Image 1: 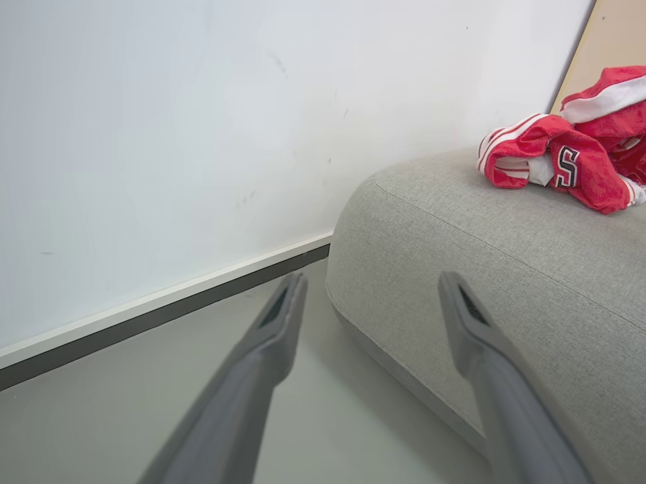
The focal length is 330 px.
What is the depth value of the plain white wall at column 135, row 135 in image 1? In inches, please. 18.3
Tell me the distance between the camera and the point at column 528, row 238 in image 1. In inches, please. 13.1
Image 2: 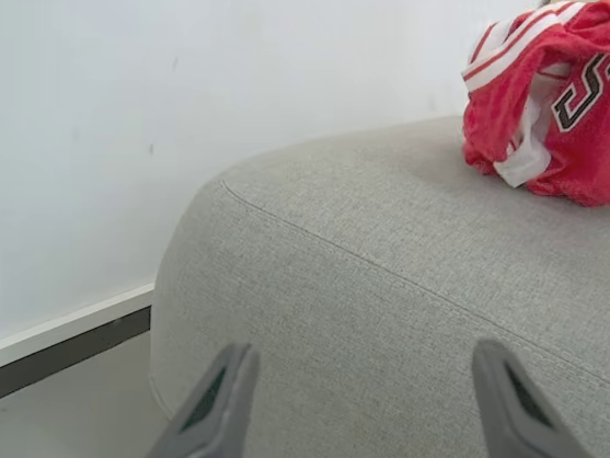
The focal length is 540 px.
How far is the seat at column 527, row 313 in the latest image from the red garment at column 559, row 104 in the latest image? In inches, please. 6.2
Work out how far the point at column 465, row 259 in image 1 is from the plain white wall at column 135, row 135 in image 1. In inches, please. 17.7
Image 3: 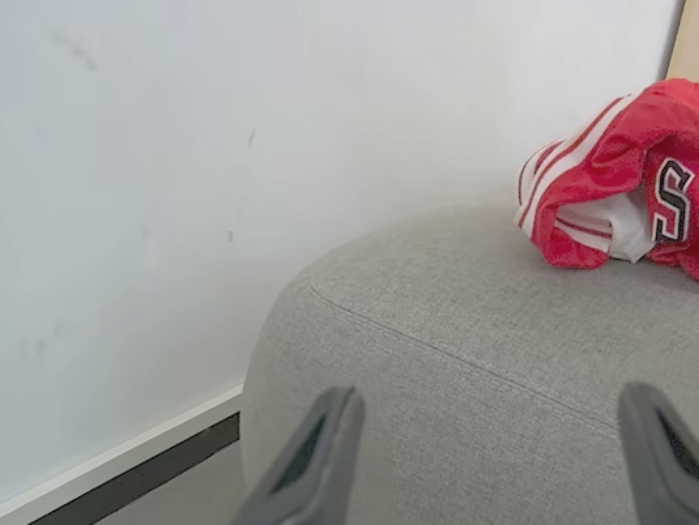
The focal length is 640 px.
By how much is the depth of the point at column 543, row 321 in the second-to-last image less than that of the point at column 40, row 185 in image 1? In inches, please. 4.9
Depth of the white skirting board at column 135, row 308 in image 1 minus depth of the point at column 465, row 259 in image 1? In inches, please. 8.5
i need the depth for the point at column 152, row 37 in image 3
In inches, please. 22.7
